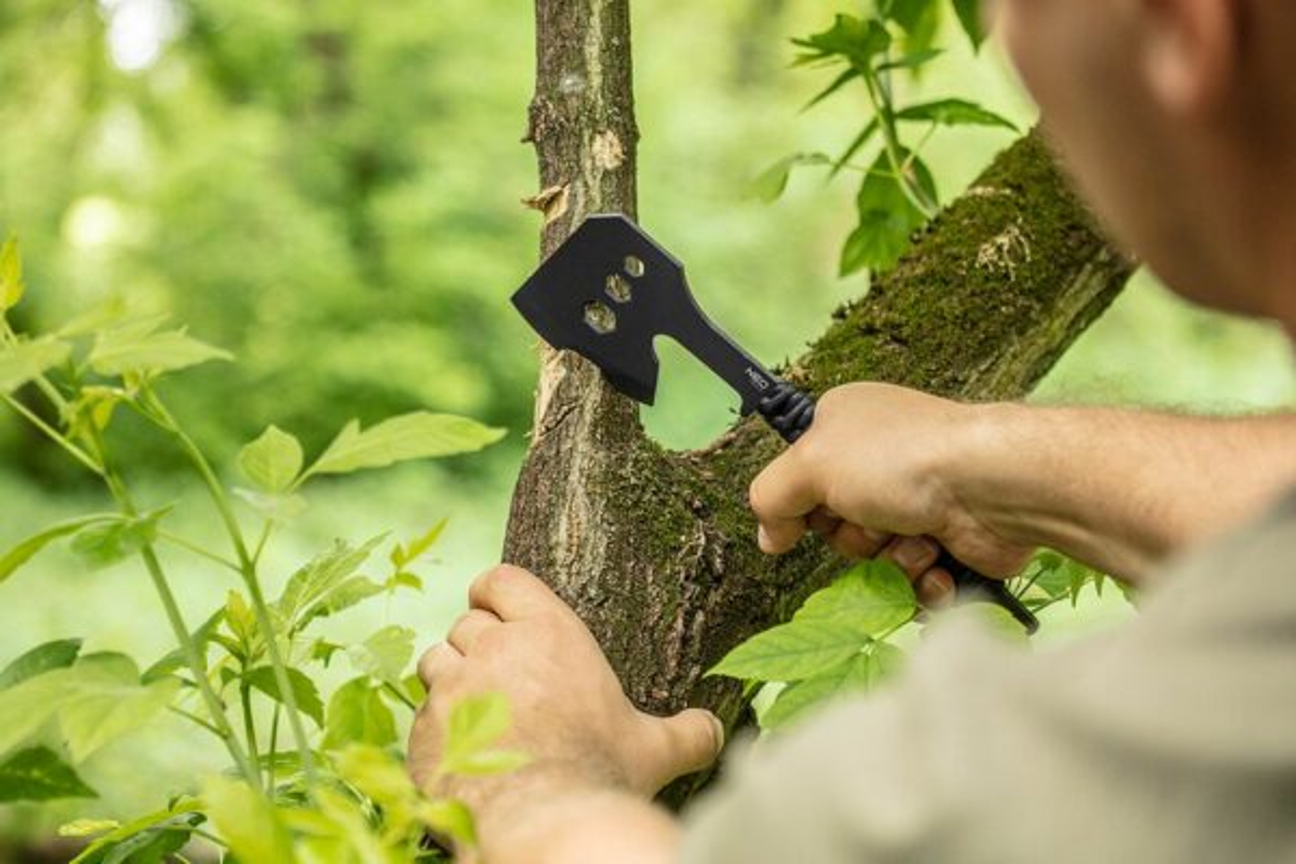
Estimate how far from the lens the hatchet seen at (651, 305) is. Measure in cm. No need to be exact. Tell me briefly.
The z-distance from the camera to the hatchet seen at (651, 305) is 103 cm.
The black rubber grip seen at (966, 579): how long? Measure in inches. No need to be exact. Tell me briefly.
The actual length of the black rubber grip seen at (966, 579) is close to 6 in.
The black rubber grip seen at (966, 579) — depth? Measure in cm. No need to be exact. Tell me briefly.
The black rubber grip seen at (966, 579) lies at roughly 104 cm from the camera.
